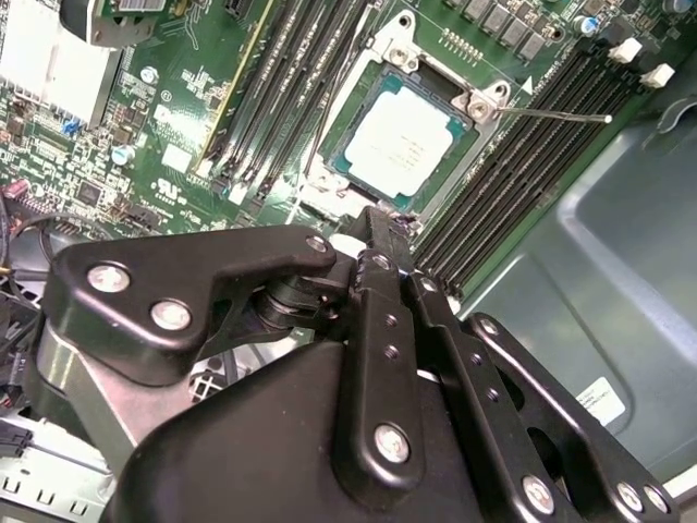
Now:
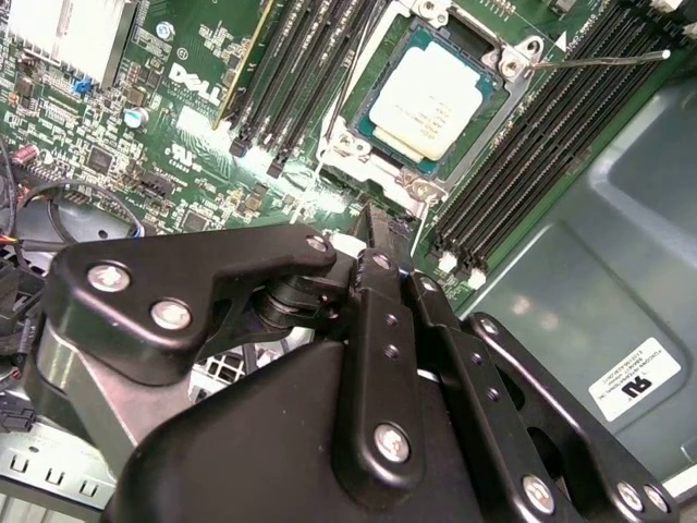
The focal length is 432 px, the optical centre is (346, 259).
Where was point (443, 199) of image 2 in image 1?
[419, 231]
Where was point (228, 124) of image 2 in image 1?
[209, 164]
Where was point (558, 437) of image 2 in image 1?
on the gripper
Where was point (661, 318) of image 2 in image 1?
[612, 359]
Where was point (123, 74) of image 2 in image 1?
[110, 114]
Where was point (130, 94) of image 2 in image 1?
[116, 133]
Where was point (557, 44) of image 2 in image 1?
[523, 87]
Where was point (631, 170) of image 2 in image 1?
[595, 207]
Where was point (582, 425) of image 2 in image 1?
on the gripper
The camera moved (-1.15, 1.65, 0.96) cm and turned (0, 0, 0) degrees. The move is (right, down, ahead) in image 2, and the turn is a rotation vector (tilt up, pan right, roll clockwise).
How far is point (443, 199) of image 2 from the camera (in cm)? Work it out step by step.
In image 1: (419, 231)
Lens distortion: small
Corrected for the turn = (419, 231) rotated by (0, 0, 0) degrees = (419, 231)
Parallax in y = 231 - 199 = 32 px
Pixels from centre = 231 - 259 = -28 px
Depth = (focal length · move down - pixels from centre · move ahead) / parallax = (432 · 1.65 - (-28) · 0.96) / 32 = (712.8 - (-26.88)) / 32 = 739.68 / 32 = 23.1 cm
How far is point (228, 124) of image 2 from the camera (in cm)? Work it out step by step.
In image 1: (209, 164)
Lens distortion: small
Corrected for the turn = (209, 164) rotated by (0, 0, 0) degrees = (209, 164)
Parallax in y = 164 - 124 = 40 px
Pixels from centre = 164 - 259 = -95 px
Depth = (focal length · move down - pixels from centre · move ahead) / parallax = (432 · 1.65 - (-95) · 0.96) / 40 = (712.8 - (-91.2)) / 40 = 804 / 40 = 20.1 cm
